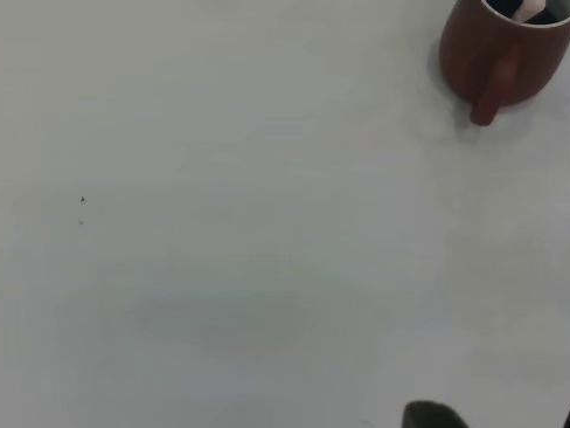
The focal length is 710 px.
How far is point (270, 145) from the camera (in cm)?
55.8
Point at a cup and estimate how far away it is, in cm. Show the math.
Position in the image: (506, 53)
Edges: (438, 63), (560, 63)
Size in the image = 560 - 438 = 122 px
Physical size: about 9.1 cm
Distance from the camera = focal length * physical size / size in the image = 710 * 9.1 / 122 = 53.0 cm
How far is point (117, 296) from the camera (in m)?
0.499
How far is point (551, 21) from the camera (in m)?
0.531
